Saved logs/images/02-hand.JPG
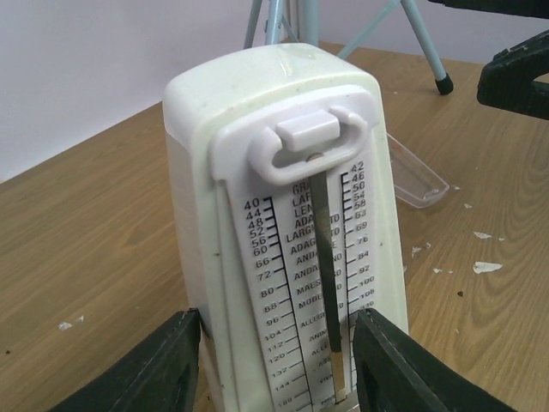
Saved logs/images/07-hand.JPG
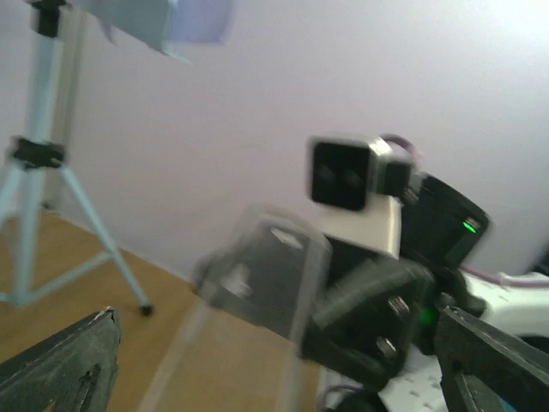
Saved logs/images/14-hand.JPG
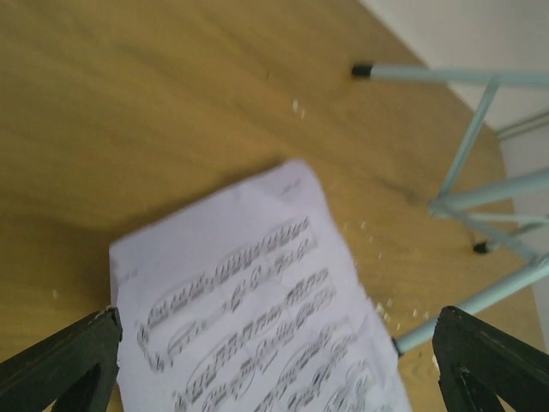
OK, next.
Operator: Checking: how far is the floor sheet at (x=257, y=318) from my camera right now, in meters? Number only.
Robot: 0.240
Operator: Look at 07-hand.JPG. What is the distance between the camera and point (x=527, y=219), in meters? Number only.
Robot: 0.583
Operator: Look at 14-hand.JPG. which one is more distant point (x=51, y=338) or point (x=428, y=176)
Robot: point (x=428, y=176)
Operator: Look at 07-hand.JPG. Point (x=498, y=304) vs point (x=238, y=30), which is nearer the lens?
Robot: point (x=498, y=304)
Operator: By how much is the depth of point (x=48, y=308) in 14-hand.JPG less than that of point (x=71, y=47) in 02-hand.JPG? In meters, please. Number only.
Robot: 0.272
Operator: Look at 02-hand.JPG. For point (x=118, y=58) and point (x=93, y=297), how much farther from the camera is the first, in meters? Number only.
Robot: 0.222
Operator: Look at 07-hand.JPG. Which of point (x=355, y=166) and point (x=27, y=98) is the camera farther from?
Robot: point (x=27, y=98)
